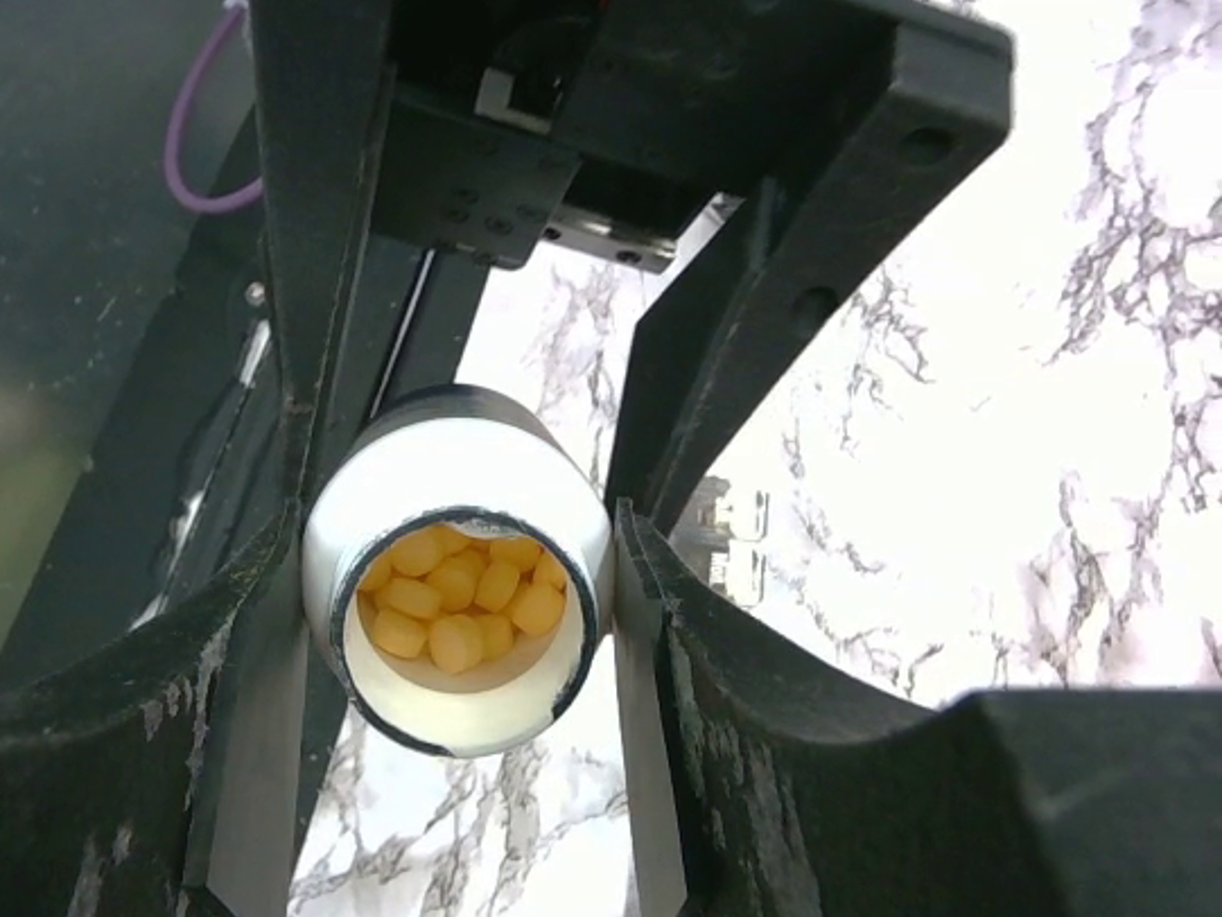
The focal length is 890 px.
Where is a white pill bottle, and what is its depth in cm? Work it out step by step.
Pixel: (457, 457)
Endpoints: (355, 447), (564, 708)
Apparent size = √((564 - 355)² + (708 - 447)²) = 334 px
Real size ≈ 4.8 cm
Distance = focal length × real size / apparent size = 890 × 4.8 / 334 = 12.8 cm
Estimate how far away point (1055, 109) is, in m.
0.492
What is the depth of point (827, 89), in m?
0.139
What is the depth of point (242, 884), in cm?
9.4
